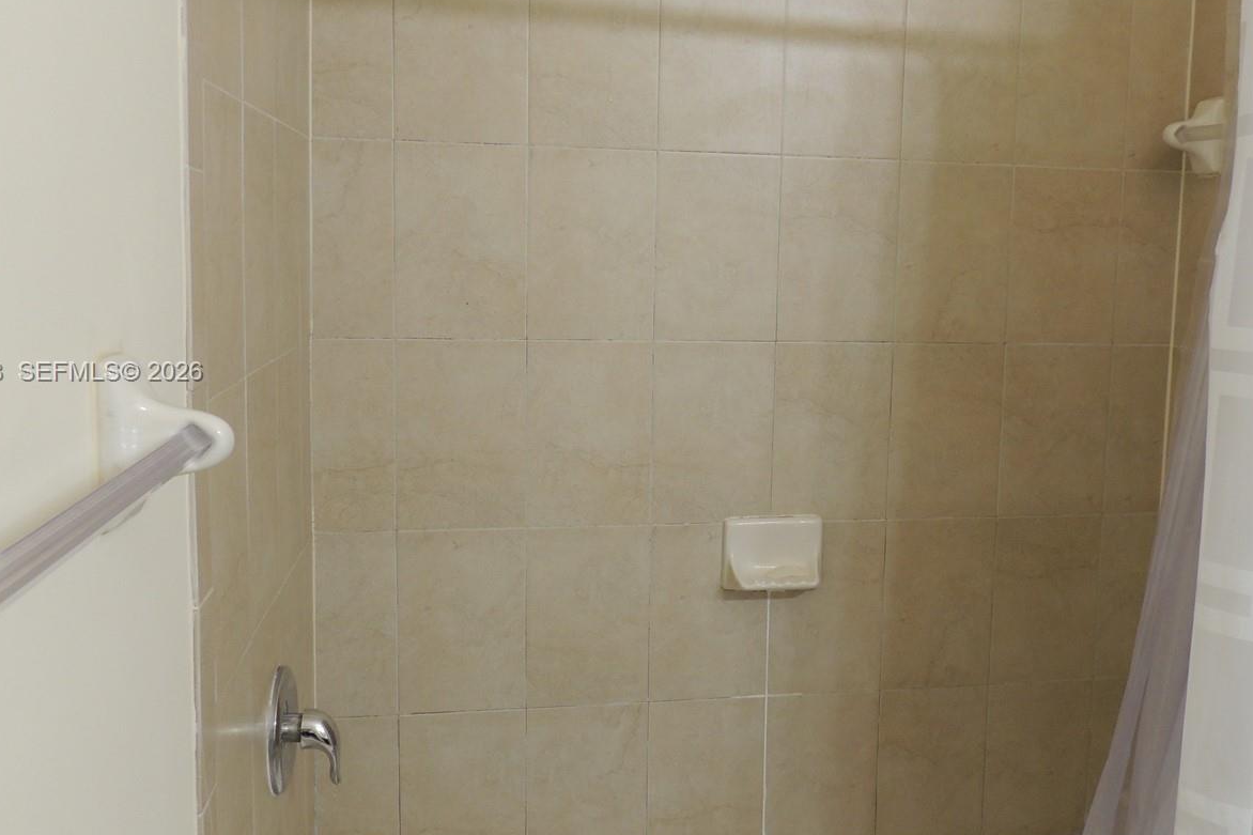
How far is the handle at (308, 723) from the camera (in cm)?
156.2
